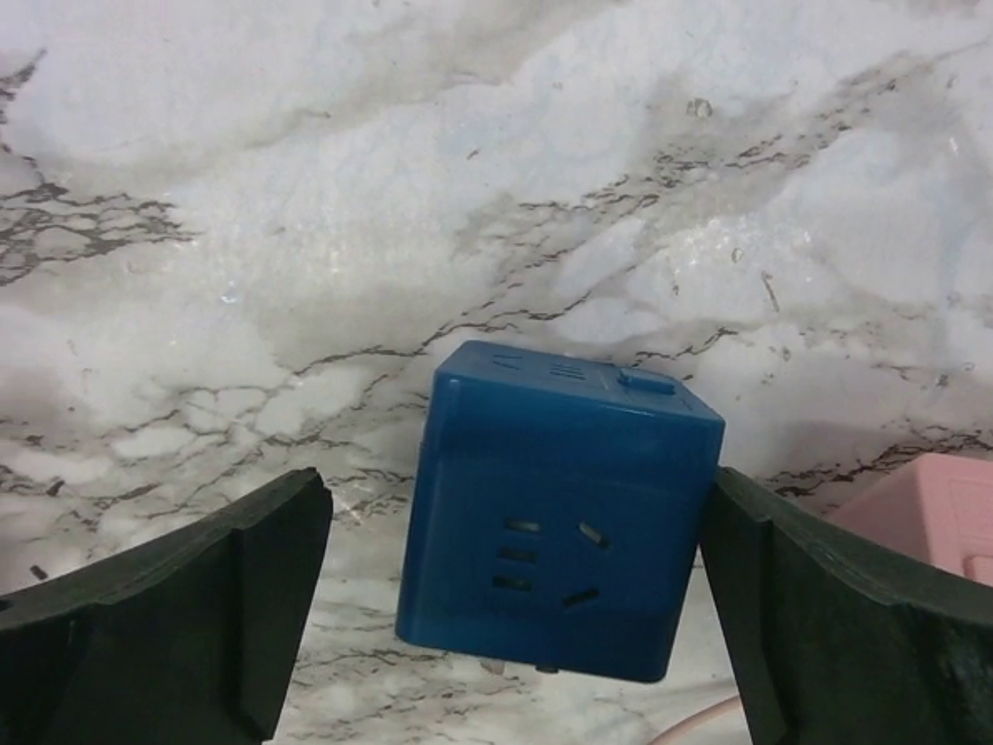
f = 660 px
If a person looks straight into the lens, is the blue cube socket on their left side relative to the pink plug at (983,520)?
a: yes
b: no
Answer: b
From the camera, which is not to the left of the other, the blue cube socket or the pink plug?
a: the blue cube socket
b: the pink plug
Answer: b
